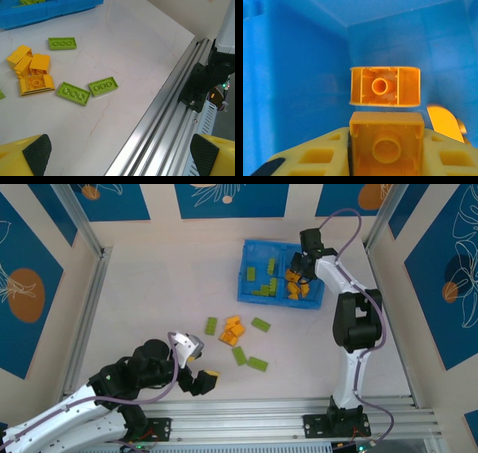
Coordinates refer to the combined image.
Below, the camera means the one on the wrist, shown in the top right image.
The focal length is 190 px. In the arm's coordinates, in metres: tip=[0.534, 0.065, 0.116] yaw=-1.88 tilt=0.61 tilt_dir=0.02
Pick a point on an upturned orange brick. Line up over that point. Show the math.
Upturned orange brick: pixel (385, 86)
Going straight down, the gripper lands at: (386, 138)
Error right in the picture ≈ -0.014 m
Error up in the picture ≈ 0.028 m
Picture right, in the arm's axes = (cos(yaw), sin(yaw)) = (cos(-1.88), sin(-1.88)) = (-0.304, -0.953)
Picture up, in the arm's axes = (-sin(yaw), cos(yaw)) = (0.953, -0.304)
Move = error right × picture right + error up × picture up = -0.014 × (-0.304, -0.953) + 0.028 × (0.953, -0.304) = (0.031, 0.005) m
New position = tip + move = (0.534, 0.065) + (0.031, 0.005) = (0.565, 0.070) m
Length of the move = √(0.031² + 0.005²) = 0.031 m
Lined up already (within 0.02 m)? 0.031 ≥ 0.02, so no
